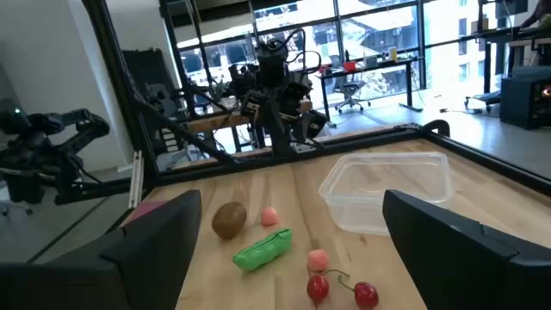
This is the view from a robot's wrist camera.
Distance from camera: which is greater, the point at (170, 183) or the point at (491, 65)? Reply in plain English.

The point at (491, 65) is farther.

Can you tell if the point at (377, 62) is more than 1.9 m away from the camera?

Yep

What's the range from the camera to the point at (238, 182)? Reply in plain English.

0.678 m from the camera.

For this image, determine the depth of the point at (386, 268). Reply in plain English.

0.331 m.

